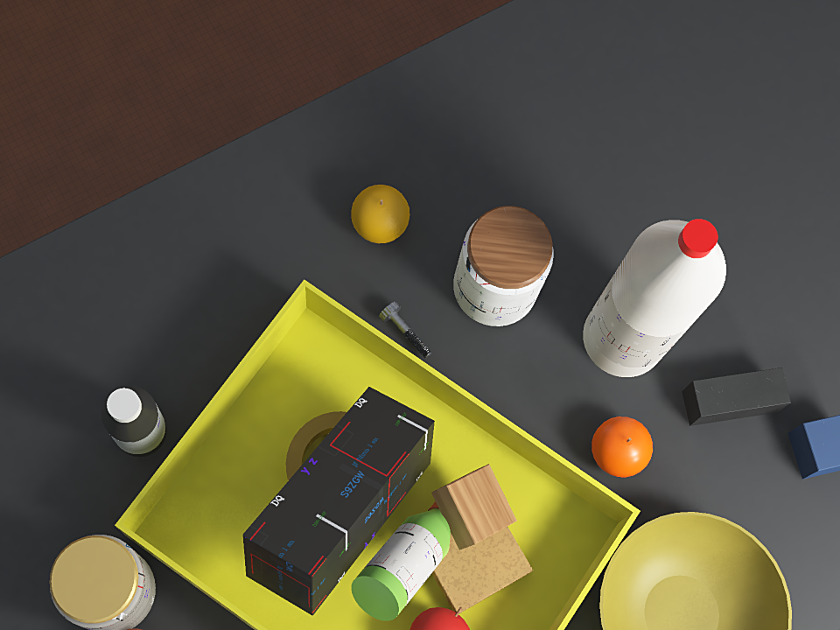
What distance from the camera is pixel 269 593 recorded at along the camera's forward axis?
1344mm

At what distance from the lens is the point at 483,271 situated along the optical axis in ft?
4.317

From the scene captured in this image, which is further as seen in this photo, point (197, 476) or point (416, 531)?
point (197, 476)

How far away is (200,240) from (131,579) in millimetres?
387

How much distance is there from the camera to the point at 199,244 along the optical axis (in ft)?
4.746

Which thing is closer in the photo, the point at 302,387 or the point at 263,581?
the point at 263,581

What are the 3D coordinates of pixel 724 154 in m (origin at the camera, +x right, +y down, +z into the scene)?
(0.337, -0.178, 1.515)

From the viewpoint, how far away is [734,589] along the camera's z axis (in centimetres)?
136.6

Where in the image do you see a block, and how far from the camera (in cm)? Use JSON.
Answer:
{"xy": [736, 396], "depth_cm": 138.7}

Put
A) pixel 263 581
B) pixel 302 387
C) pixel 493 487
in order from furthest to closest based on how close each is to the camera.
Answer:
pixel 302 387
pixel 493 487
pixel 263 581

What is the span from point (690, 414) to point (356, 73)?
1.006m

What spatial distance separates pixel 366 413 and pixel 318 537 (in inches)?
5.71

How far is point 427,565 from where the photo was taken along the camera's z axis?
1.268 metres

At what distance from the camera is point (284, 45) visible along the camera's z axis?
2.210 metres

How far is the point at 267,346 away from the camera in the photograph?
54.20 inches

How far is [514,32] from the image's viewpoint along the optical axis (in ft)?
5.062

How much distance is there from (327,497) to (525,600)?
0.836 feet

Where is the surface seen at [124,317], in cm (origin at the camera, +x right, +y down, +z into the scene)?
(-30.6, 0.2, 141.8)
